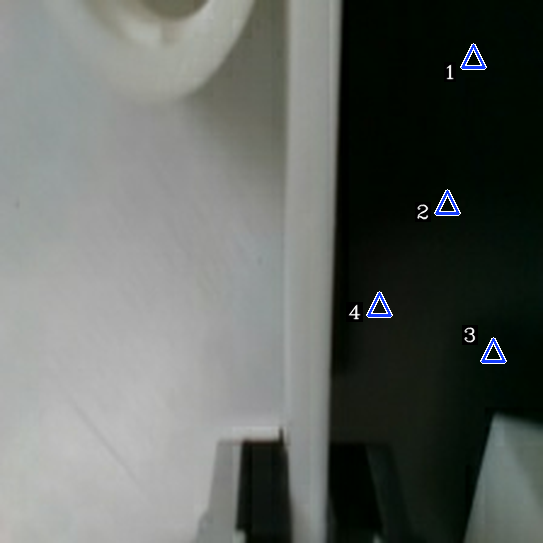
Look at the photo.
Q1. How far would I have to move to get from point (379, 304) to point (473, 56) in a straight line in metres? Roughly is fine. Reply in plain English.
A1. Point (473, 56) lies at a distance from point (379, 304) of about 0.04 meters.

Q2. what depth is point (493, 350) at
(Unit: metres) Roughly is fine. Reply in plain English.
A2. Point (493, 350) has a depth from the camera of 0.10 meters.

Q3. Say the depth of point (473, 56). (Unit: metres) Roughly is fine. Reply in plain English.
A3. Seen from the camera, point (473, 56) lies at a depth of 0.08 meters.

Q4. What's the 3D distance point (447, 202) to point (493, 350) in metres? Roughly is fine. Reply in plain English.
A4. Straight-line distance, point (447, 202) to point (493, 350): 0.03 meters.

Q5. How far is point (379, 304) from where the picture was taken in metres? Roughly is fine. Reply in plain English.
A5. Point (379, 304) sits 0.10 meters from the camera.

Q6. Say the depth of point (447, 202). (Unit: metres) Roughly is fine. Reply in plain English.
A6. The distance between the camera and point (447, 202) comes out to 0.09 meters.

